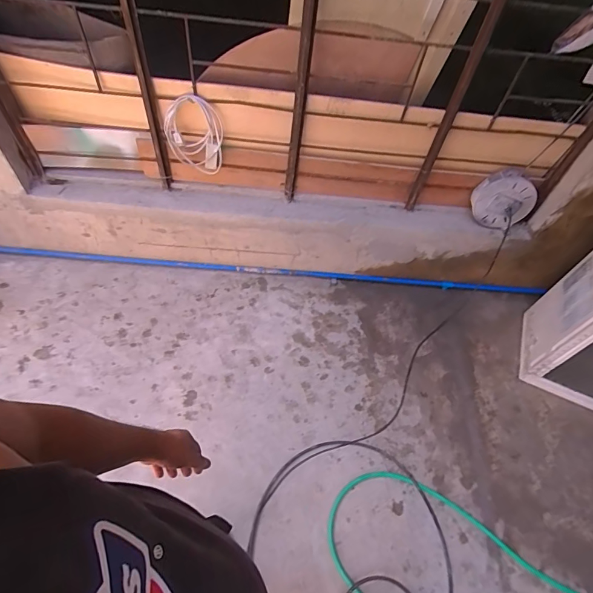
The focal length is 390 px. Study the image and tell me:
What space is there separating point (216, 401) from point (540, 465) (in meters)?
1.29

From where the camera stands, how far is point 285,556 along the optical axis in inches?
49.87

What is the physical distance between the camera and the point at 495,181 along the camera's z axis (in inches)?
60.09

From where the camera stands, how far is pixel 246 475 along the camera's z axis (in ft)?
4.61

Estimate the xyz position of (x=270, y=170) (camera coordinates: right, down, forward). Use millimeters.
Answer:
(-104, -508, 1587)

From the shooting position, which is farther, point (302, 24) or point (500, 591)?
point (500, 591)

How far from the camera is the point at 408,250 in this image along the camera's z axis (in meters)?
1.78

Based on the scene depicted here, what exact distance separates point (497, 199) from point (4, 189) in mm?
1940

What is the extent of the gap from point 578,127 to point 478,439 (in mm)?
1202

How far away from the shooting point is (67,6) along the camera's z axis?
116.8cm

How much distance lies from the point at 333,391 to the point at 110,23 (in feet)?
4.88

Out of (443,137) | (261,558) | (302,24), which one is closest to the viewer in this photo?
(302,24)

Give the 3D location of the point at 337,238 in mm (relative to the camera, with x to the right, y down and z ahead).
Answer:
(182, -256, 1720)

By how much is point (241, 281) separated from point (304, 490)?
0.98 meters

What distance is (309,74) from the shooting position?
1272mm

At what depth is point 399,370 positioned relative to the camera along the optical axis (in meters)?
1.72

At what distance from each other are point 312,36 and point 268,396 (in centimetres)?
126.6

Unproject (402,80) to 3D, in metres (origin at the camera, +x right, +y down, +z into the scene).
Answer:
(0.360, -0.736, 1.338)

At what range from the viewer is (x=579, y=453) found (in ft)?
5.13

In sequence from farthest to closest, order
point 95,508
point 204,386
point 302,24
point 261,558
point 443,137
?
1. point 204,386
2. point 443,137
3. point 261,558
4. point 302,24
5. point 95,508

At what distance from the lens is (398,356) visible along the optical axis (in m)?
1.76

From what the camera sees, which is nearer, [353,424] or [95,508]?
[95,508]

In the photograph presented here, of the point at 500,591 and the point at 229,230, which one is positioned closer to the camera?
the point at 500,591
